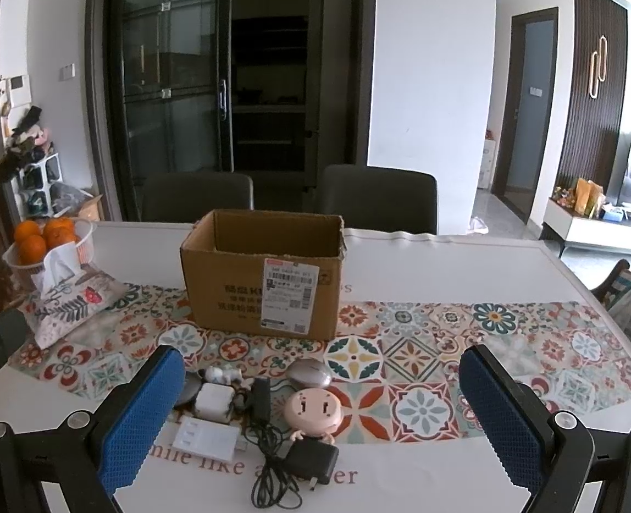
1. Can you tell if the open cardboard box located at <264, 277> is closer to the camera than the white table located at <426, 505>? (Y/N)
N
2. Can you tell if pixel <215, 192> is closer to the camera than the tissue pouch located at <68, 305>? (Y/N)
N
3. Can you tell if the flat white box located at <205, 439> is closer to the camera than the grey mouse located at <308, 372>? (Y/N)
Y
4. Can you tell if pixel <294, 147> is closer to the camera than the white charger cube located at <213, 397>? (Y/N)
N
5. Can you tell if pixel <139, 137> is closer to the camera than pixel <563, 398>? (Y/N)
N
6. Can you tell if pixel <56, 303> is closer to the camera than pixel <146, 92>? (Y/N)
Y
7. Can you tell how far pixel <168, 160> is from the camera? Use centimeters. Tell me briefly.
Close to 176.4 cm.
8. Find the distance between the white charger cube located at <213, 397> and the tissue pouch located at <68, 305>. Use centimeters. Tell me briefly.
Roughly 33.7 cm.
